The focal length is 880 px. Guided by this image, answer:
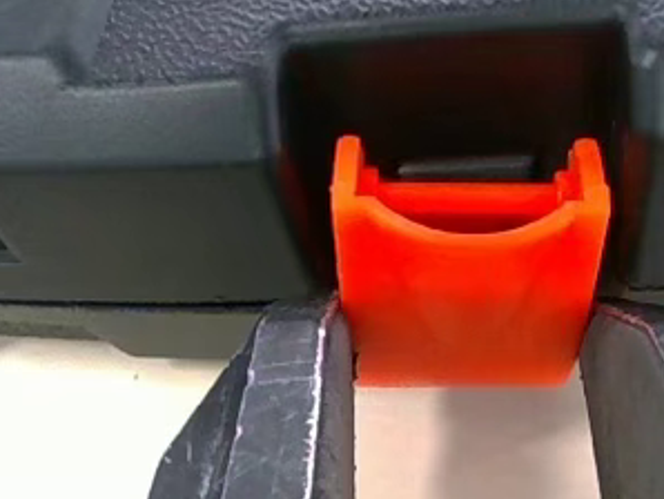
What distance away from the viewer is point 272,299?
4.36 inches

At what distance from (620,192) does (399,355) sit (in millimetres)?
33

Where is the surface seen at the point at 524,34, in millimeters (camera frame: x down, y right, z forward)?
(-22, 20, 88)

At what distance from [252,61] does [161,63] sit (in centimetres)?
1.1

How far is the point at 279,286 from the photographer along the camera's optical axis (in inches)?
4.26

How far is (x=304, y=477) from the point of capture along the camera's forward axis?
0.212 feet

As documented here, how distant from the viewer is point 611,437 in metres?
0.095

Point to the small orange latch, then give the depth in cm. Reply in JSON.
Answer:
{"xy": [471, 288], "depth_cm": 9.7}

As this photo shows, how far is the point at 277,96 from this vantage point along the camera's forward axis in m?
0.092

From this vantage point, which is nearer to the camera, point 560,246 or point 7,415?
point 560,246

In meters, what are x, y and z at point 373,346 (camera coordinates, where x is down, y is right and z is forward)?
(0.012, 0.005, 0.106)

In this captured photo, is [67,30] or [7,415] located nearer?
[67,30]

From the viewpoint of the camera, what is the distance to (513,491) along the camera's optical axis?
121mm

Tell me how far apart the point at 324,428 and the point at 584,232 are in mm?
36

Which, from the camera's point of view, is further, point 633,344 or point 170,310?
point 170,310

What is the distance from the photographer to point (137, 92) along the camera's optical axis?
95 millimetres

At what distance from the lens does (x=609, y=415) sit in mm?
95
